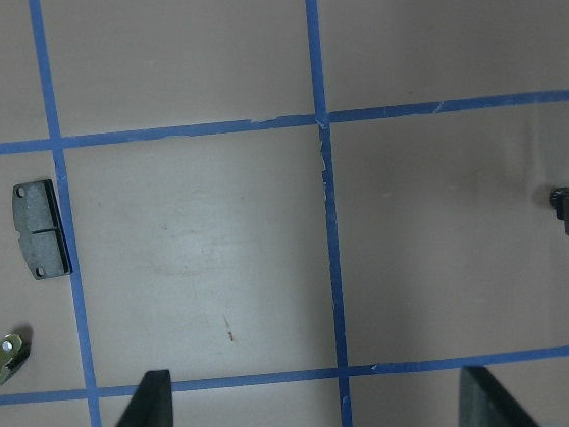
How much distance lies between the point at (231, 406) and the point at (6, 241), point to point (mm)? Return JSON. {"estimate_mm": 263}
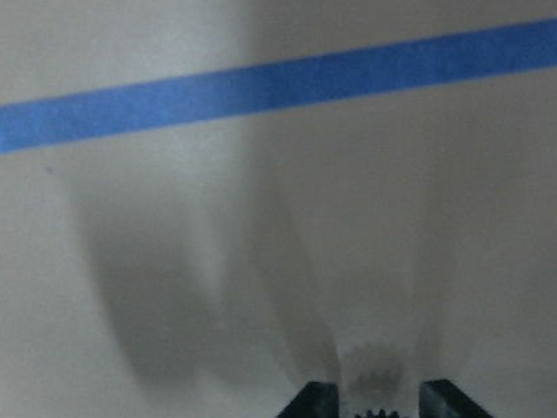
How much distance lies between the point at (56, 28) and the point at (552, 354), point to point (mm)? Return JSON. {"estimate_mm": 136}
